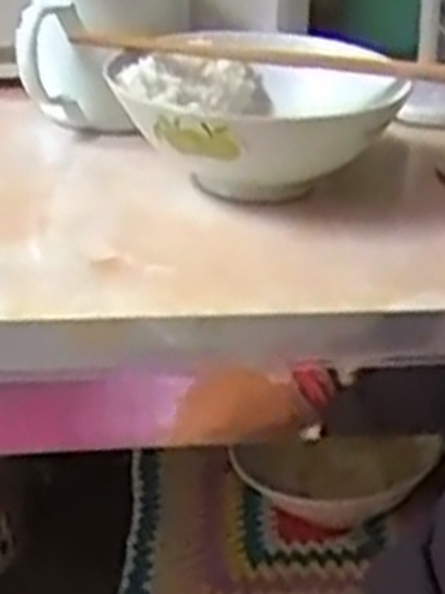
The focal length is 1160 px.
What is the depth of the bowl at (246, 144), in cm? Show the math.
Opposite edges: (106, 83), (410, 83)
Physical size ~ 15.9 cm
Size in pixels = 410 - 106 = 304 px
Depth = focal length * physical size / size in pixels = 1160 * 15.9 / 304 = 60.7 cm
